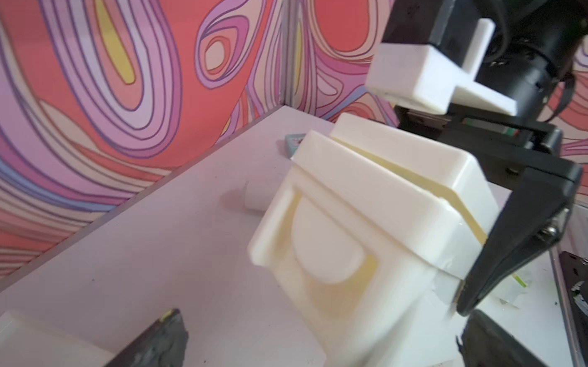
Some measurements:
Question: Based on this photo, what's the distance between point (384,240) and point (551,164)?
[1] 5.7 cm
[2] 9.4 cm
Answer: 2

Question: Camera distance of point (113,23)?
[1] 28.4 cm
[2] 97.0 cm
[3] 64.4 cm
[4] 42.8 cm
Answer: 4

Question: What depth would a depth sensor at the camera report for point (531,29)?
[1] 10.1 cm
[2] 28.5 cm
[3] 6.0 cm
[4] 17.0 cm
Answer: 4

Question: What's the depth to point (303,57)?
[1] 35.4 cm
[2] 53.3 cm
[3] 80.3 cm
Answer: 3

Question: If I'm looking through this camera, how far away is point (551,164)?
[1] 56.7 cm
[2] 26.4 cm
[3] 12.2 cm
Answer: 3

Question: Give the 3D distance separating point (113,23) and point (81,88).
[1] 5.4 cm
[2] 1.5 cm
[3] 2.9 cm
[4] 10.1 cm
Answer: 4

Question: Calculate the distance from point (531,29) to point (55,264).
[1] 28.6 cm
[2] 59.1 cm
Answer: 2

